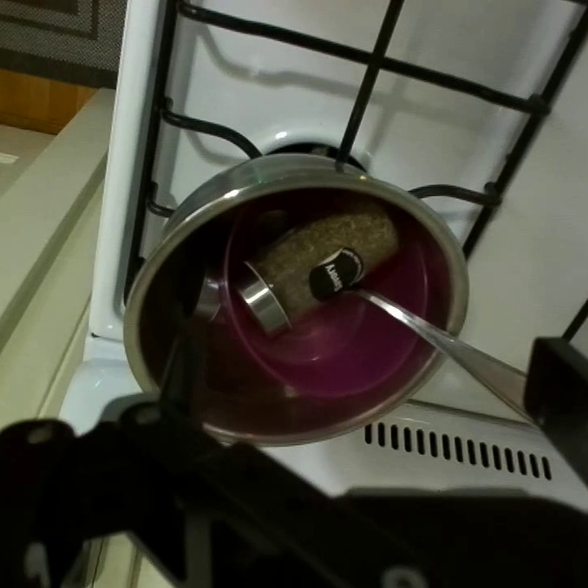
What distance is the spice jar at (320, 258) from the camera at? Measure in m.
0.30 metres
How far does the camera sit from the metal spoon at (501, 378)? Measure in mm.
306 millimetres
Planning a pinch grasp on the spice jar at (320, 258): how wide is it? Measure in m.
0.04 metres
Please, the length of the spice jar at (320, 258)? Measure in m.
0.09 metres
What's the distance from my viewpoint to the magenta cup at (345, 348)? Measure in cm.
35 centimetres
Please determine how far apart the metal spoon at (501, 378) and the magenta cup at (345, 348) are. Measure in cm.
9 centimetres
